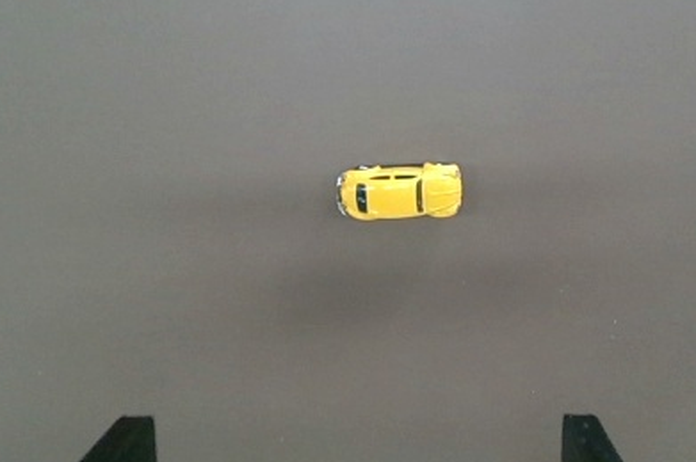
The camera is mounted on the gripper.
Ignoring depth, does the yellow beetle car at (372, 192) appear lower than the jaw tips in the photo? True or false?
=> False
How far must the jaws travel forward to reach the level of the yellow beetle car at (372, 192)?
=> 42.8 cm
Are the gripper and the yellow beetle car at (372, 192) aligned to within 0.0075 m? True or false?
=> False
